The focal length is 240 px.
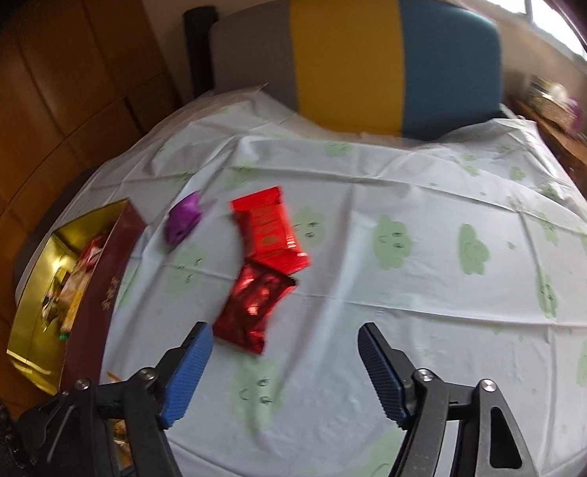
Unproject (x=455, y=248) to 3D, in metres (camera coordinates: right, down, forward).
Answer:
(0.171, 0.007, 0.215)

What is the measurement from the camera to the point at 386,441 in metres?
0.119

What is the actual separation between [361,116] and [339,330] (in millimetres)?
781

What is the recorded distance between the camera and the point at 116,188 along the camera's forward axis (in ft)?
1.384

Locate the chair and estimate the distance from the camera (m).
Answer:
(346, 64), 0.642 m

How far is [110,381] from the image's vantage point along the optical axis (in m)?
0.163

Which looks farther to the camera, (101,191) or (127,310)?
(101,191)

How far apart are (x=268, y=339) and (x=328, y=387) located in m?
0.063

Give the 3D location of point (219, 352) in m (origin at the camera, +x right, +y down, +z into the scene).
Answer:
(-0.062, 0.095, 0.180)

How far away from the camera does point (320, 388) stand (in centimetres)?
15.5

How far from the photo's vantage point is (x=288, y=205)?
28.2 cm

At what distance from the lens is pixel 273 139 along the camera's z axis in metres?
0.400

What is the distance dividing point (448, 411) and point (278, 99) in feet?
3.143

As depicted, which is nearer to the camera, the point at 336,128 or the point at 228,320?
the point at 228,320

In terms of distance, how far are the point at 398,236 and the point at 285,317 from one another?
0.140 m

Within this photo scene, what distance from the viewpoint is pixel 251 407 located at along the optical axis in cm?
14.9

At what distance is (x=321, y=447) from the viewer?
12.3 cm

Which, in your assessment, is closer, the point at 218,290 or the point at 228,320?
the point at 228,320
